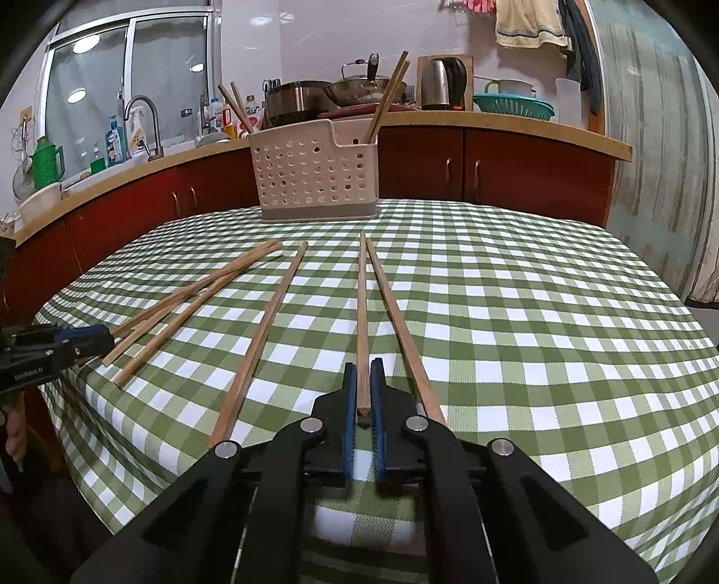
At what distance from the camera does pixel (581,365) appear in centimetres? 12.3cm.
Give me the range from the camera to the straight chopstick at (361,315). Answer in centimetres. 17.6cm.
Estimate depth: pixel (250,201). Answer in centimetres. 91.7cm.
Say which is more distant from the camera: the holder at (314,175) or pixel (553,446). The holder at (314,175).
